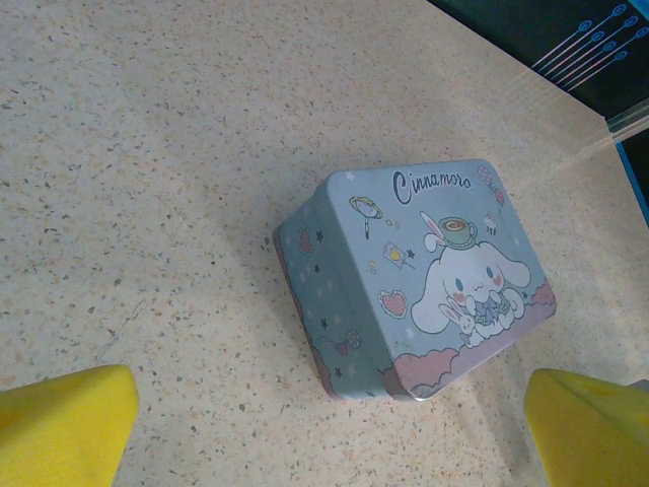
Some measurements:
Would you say the spot at pixel 622,113 is behind the Cinnamoroll tin box located at 416,284, depth-wise, from the camera's view? Return a boolean. True
The spot at pixel 617,429 vs the spot at pixel 644,343, which is nearer the lens? The spot at pixel 617,429
What is the depth value of the spot at pixel 550,150? 575 mm
From where this photo was taken, how far away is the spot at pixel 134,47? 268 mm
